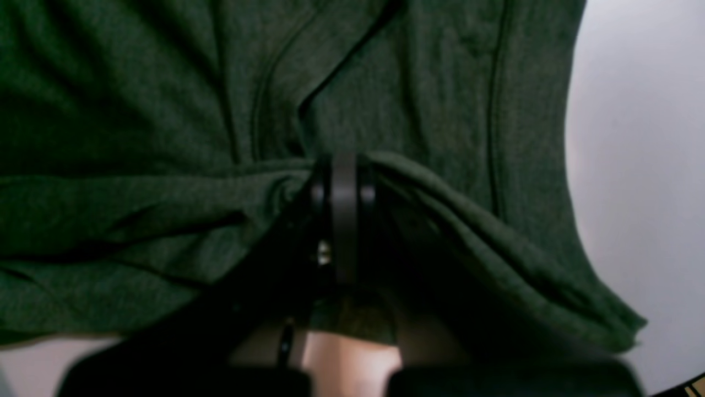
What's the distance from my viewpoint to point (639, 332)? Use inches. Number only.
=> 4.3
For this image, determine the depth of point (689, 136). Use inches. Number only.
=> 3.8
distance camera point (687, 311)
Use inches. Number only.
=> 4.2
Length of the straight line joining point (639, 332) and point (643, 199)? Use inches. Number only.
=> 1.9
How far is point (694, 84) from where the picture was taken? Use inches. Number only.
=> 3.7
